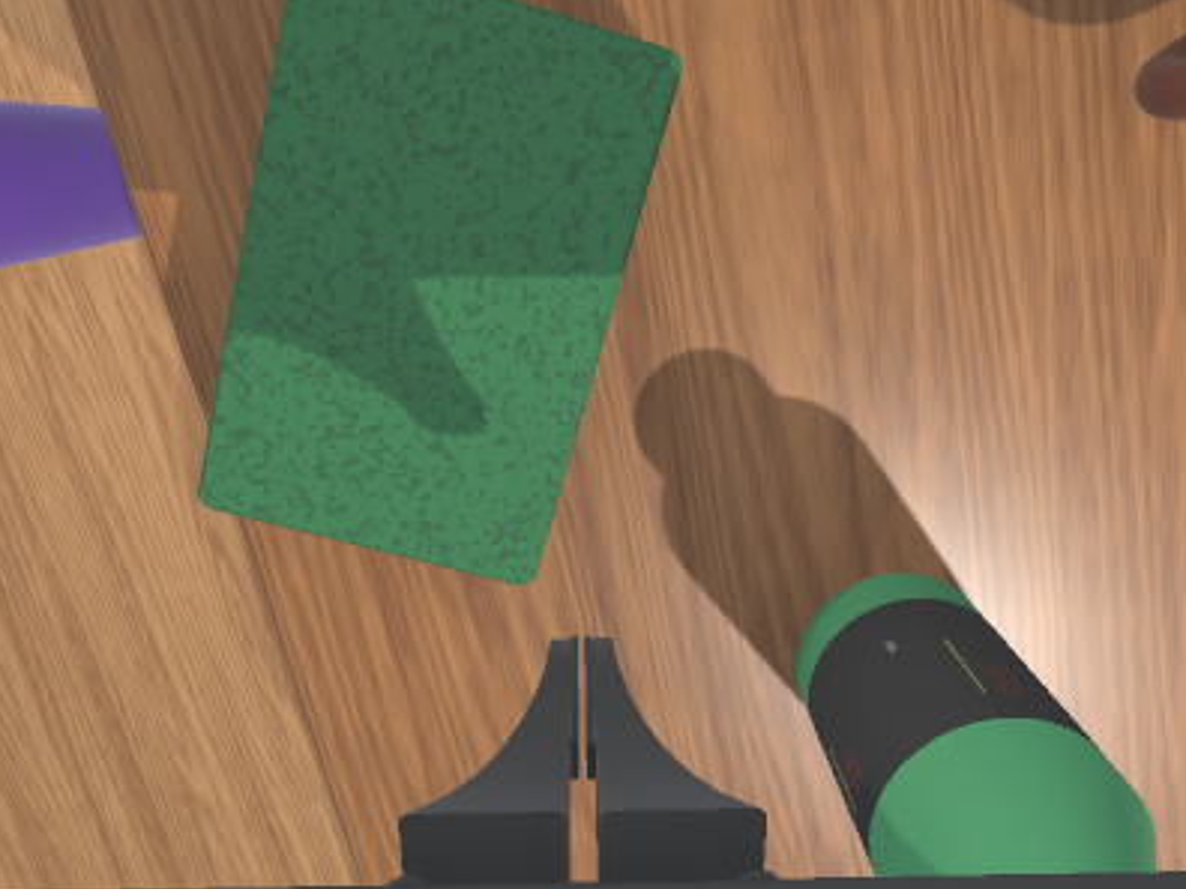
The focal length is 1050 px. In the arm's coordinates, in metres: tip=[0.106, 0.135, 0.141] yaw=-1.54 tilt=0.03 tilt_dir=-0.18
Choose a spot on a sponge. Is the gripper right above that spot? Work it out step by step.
Sponge: pixel (429, 261)
Going straight down, the gripper lands at: (577, 490)
Error right in the picture: about -0.027 m
Error up in the picture: about 0.058 m
Picture right, in the arm's axes = (cos(yaw), sin(yaw)) = (cos(-1.54), sin(-1.54)) = (0.031, -1.000)
Picture up, in the arm's axes = (-sin(yaw), cos(yaw)) = (1.000, 0.031)
Move = error right * picture right + error up * picture up = -0.027 * (0.031, -1.000) + 0.058 * (1.000, 0.031) = (0.057, 0.029) m
Target = tip + move = (0.106, 0.135) + (0.057, 0.029) = (0.163, 0.164) m
Distance to move = sqrt(0.057^2 + 0.029^2) = 0.064 m
Lined up (within 0.02 m)? 0.064 >= 0.02, so no
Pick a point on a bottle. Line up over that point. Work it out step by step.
Bottle: pixel (956, 743)
Going straight down, the gripper lands at: (577, 490)
Error right in the picture: about 0.068 m
Error up in the picture: about -0.025 m
Picture right, in the arm's axes = (cos(yaw), sin(yaw)) = (cos(-1.54), sin(-1.54)) = (0.031, -1.000)
Picture up, in the arm's axes = (-sin(yaw), cos(yaw)) = (1.000, 0.031)
Move = error right * picture right + error up * picture up = 0.068 * (0.031, -1.000) + (-0.025) * (1.000, 0.031) = (-0.023, -0.069) m
Target = tip + move = (0.106, 0.135) + (-0.023, -0.069) = (0.083, 0.066) m
Distance to move = sqrt((-0.023)^2 + (-0.069)^2) = 0.073 m
Lined up before the move (within 0.02 m)? 0.073 >= 0.02, so no
